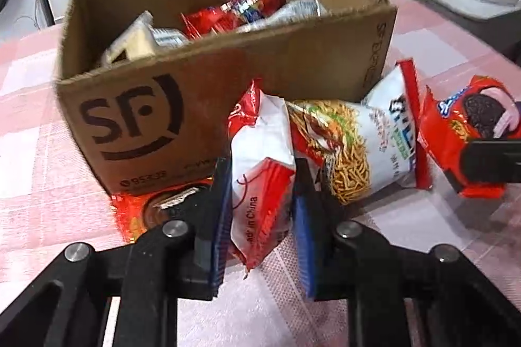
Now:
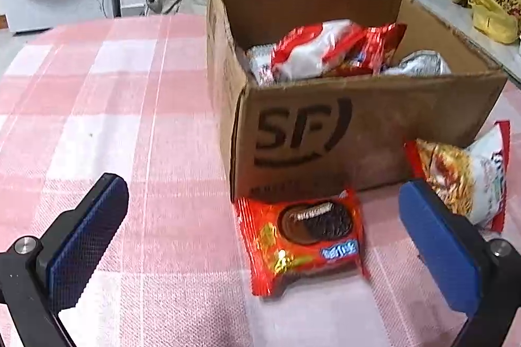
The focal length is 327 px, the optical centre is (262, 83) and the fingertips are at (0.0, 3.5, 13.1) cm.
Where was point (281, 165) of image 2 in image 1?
[135, 156]
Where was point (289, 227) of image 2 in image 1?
[152, 218]
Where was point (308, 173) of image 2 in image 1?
[172, 158]
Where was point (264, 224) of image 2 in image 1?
[132, 217]
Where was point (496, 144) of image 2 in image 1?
[396, 89]
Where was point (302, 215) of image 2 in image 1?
[166, 204]
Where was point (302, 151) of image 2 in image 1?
[147, 138]
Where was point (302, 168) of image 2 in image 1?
[159, 154]
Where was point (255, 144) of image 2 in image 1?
[93, 139]
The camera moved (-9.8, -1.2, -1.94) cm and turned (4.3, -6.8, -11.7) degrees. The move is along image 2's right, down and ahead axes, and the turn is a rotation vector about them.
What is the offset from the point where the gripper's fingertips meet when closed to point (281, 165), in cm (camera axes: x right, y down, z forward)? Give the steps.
Match in image 1: (135, 156)
Lens distortion: too large to triangulate
Depth ~ 26.3 cm
Right of the camera ~ 1.6 cm
Down from the camera ~ 6.8 cm
Offset = (right, down, depth) - fingertips = (1.6, 6.8, 26.3) - (0.0, 3.5, 13.1) = (1.6, 3.3, 13.2) cm
Between the fingers? no
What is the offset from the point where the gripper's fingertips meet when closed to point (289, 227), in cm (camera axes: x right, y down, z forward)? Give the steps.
Match in image 1: (152, 218)
Lens distortion: too large to triangulate
Depth ~ 24.1 cm
Right of the camera ~ 2.2 cm
Down from the camera ~ 11.5 cm
Offset = (right, down, depth) - fingertips = (2.2, 11.5, 24.1) - (0.0, 3.5, 13.1) = (2.2, 8.0, 11.0) cm
Between the fingers? no
